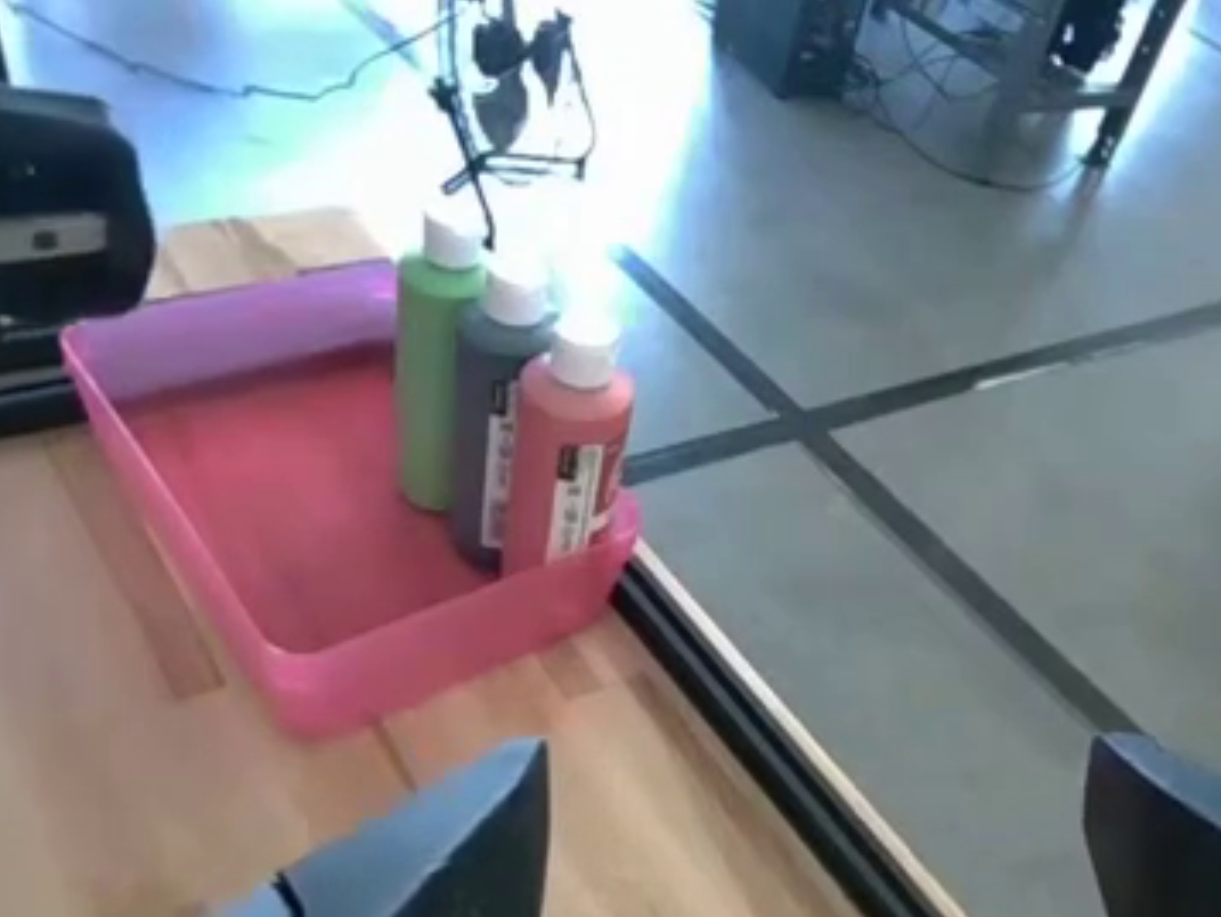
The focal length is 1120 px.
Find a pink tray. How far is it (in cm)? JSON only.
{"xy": [234, 378], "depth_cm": 62.0}
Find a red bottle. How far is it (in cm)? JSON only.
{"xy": [576, 391], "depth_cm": 46.6}
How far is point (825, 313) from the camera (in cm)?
252.1
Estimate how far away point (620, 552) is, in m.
0.533
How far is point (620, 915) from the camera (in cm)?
45.8
